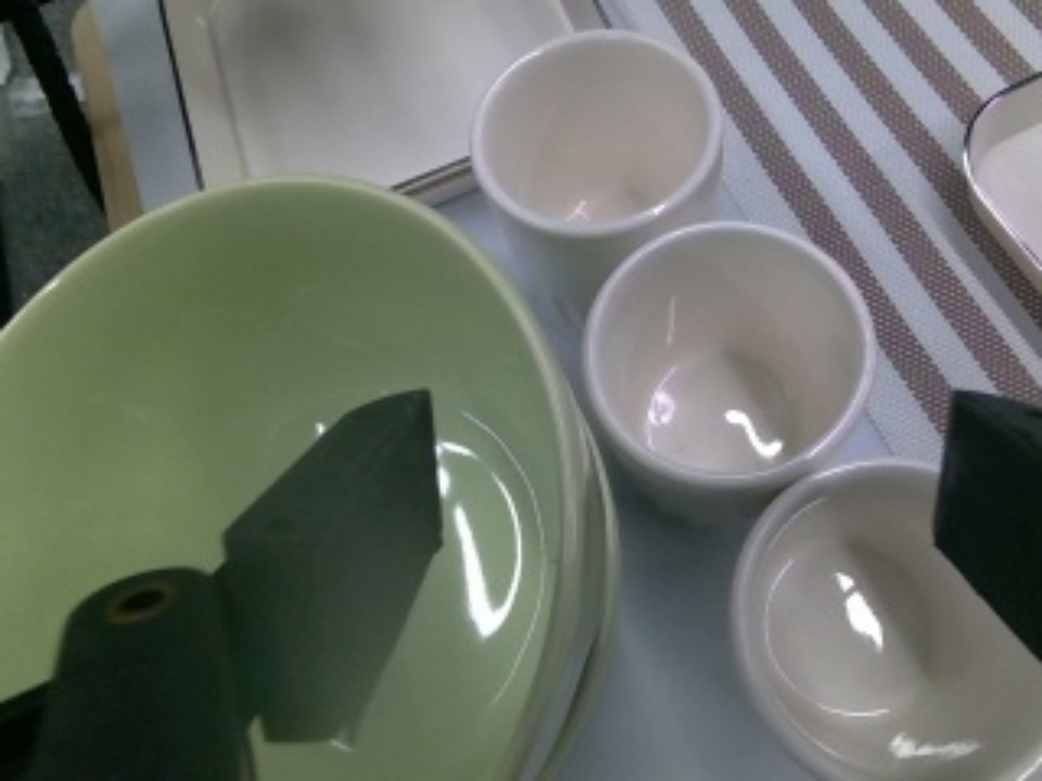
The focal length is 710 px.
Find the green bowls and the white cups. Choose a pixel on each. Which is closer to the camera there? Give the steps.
Green bowls: at (242, 405), depth ≈ 15.7 cm
White cups: at (727, 362), depth ≈ 21.3 cm
Compare the depths: 15.7 < 21.3
Closer to the camera: green bowls
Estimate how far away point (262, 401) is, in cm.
15.9
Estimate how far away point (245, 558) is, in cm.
6.5
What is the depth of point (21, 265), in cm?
108.5
